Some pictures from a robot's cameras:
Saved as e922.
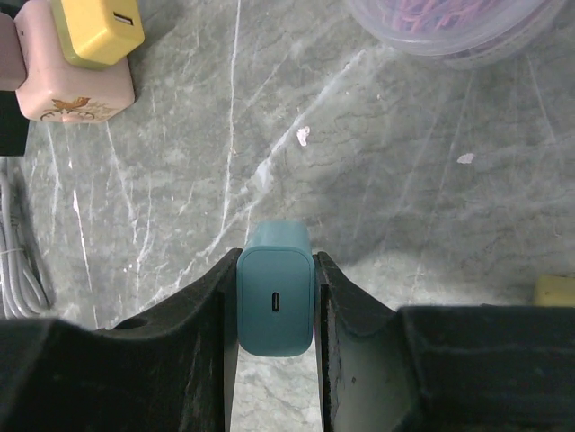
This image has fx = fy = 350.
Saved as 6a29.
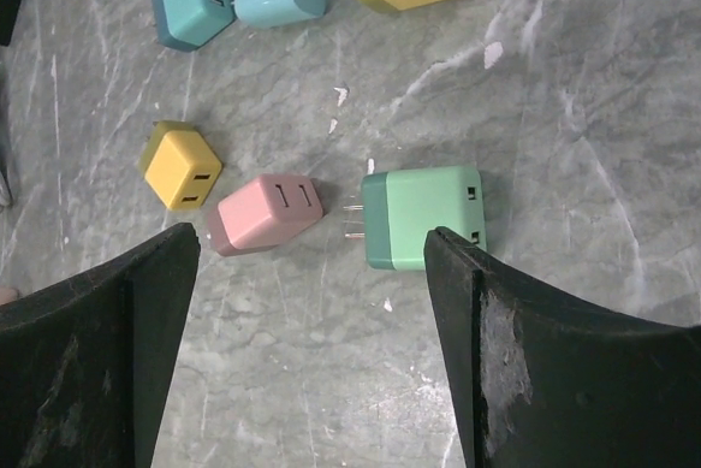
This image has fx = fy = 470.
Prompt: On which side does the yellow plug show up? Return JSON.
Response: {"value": "left"}

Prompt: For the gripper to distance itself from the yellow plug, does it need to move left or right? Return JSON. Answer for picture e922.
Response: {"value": "right"}

